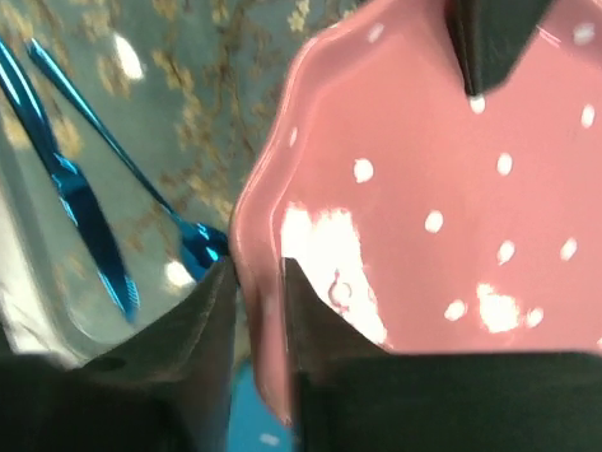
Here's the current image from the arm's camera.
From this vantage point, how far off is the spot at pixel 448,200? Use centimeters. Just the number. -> 18.3
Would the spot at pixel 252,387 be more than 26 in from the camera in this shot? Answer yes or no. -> No
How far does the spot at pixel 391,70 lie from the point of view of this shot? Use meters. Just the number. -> 0.167
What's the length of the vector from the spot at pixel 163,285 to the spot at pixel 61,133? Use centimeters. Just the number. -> 12.5
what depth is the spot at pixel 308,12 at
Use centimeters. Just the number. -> 38.6
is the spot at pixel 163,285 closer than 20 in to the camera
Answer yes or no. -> Yes
